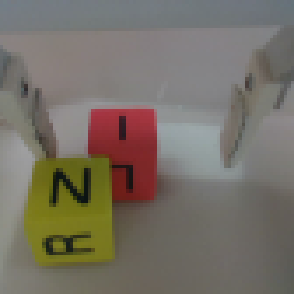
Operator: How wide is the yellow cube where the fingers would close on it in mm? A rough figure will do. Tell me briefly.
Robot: Close to 33 mm.
